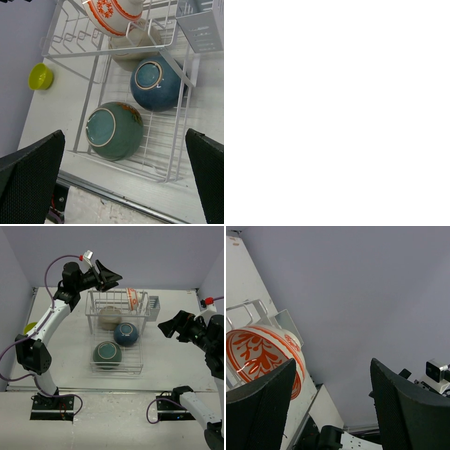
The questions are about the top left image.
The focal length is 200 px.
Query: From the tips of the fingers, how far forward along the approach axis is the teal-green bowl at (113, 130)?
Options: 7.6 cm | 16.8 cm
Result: 16.8 cm
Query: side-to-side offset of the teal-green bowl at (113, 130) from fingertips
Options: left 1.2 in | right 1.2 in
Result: left 1.2 in
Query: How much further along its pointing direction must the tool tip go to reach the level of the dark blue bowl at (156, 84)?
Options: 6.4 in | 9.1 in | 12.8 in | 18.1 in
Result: 9.1 in
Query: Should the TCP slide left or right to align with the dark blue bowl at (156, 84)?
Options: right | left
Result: right
